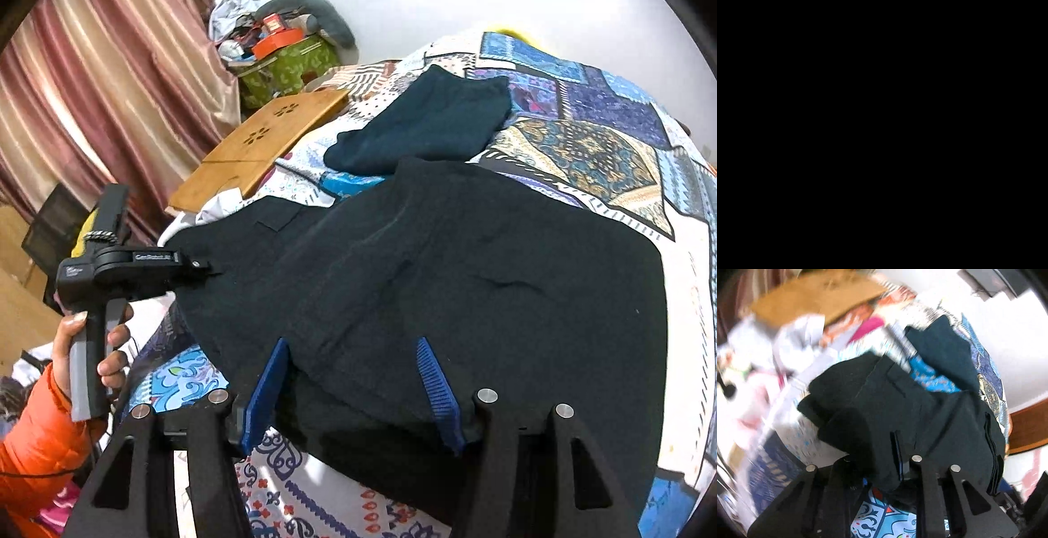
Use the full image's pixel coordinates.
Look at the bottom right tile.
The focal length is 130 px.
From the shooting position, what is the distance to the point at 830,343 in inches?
10.71

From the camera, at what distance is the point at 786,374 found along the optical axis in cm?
20.1

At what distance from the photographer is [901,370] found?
19.0cm

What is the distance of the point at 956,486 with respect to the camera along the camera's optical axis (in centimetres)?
4.8

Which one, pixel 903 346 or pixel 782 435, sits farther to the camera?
pixel 903 346

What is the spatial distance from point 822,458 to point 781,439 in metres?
0.062

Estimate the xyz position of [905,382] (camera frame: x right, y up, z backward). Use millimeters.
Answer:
(33, 30, -186)

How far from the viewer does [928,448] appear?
15.3 centimetres

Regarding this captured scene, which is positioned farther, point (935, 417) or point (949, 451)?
point (935, 417)

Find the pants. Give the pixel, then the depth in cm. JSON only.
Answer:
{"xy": [903, 403], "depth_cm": 17.0}

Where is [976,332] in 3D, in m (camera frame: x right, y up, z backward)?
(0.755, 0.558, -0.694)

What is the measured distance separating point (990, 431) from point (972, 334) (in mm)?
643

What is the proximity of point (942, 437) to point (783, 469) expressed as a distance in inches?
8.44

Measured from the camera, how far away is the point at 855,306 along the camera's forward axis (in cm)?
29.7

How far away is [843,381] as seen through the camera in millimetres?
137

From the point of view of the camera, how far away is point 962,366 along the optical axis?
305mm

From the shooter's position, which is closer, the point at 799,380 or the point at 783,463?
the point at 783,463
